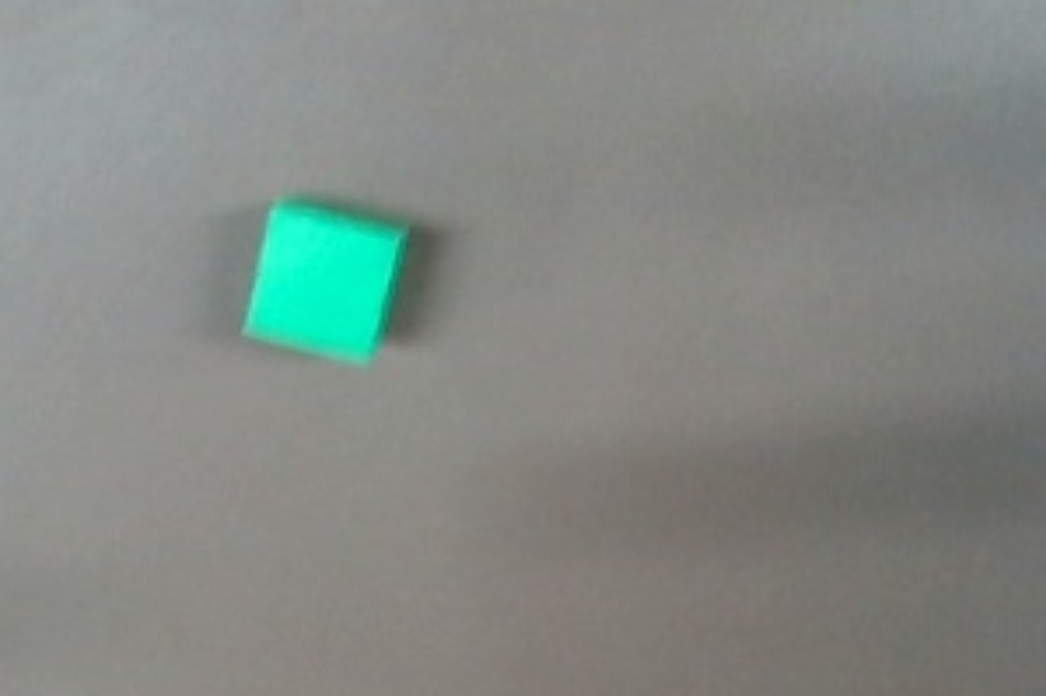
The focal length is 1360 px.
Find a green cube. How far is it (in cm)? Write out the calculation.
Position in the image: (327, 271)
Endpoints: (307, 350), (342, 210)
Apparent span = √((342 − 307)² + (350 − 210)²) = 144 px
Real span ≈ 3.9 cm
Distance = focal length × real span / apparent span = 1360 × 3.9 / 144 = 36.8 cm
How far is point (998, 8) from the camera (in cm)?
36.0
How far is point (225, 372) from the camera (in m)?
0.403
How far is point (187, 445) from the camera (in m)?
0.410
